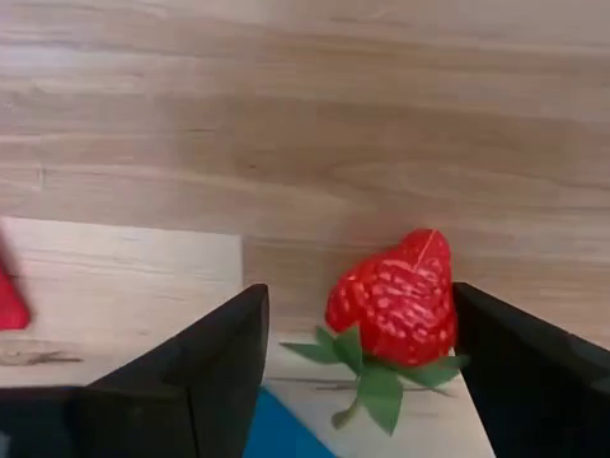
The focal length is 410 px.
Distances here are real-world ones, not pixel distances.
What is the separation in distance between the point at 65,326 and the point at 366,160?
0.106m

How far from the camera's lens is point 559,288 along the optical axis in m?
0.111

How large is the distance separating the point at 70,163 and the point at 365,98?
2.99 inches

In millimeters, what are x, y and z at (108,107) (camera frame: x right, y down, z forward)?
(-47, -29, 100)

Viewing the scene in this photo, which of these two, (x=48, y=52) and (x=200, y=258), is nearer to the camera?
(x=48, y=52)

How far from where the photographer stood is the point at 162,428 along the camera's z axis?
5.2cm

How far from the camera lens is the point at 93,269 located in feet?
0.397

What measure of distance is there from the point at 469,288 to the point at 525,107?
44 millimetres

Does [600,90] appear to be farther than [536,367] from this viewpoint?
Yes

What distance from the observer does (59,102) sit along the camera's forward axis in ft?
0.329

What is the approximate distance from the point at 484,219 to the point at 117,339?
0.116 metres

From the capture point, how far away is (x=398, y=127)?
9.6 cm

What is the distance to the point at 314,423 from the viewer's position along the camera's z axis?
0.141 m

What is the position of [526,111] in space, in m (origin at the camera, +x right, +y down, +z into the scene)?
(0.051, -0.027, 0.092)

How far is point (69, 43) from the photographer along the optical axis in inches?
3.72

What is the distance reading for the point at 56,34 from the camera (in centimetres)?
9.4

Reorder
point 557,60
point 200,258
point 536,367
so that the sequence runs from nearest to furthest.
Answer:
1. point 536,367
2. point 557,60
3. point 200,258
